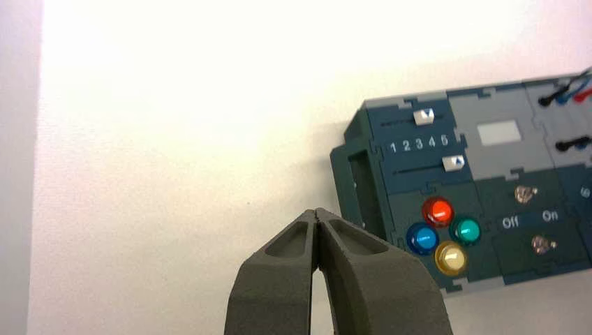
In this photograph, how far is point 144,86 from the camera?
42.2 cm

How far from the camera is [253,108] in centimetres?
42.2

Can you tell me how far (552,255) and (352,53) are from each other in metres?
0.351

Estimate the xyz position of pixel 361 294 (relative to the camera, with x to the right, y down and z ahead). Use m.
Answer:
(0.016, 0.029, 0.071)

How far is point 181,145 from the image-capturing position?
1.324 feet

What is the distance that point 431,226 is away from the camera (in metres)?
0.306

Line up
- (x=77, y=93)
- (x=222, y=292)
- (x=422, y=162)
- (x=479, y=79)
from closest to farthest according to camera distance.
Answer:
(x=422, y=162)
(x=222, y=292)
(x=77, y=93)
(x=479, y=79)

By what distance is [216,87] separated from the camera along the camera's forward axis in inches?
16.81

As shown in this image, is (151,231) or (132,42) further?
(132,42)

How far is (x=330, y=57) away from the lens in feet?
1.476

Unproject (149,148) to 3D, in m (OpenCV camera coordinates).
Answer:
(-0.194, -0.029, 0.400)

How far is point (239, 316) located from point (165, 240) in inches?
13.47

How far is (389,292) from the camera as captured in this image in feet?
0.230

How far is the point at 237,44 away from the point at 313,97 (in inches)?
5.49

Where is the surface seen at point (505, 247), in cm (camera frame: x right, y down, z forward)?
(21.6, 8.0, 30.9)

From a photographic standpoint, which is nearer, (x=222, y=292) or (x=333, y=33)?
(x=222, y=292)

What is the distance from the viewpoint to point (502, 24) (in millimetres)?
486

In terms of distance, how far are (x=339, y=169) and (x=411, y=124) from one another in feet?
0.321

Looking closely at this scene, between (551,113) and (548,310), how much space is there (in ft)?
0.804

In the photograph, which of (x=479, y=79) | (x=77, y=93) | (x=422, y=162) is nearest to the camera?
(x=422, y=162)

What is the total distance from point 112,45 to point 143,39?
0.045m

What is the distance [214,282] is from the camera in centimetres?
36.5

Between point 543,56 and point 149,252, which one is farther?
point 543,56
